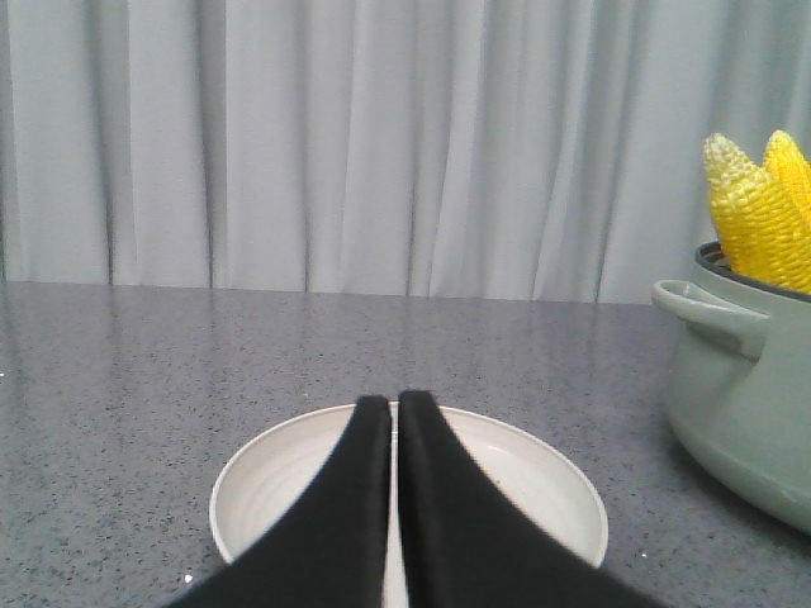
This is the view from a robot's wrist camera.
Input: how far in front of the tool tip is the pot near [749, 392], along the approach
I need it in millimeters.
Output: 187
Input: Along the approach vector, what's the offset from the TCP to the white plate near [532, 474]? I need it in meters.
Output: 0.195
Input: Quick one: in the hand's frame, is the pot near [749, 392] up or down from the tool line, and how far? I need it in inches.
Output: 4.3 down
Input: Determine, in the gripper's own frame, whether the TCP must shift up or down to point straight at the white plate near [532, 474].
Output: down
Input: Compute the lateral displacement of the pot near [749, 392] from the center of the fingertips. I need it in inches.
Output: 7.6 right
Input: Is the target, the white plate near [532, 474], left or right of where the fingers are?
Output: right
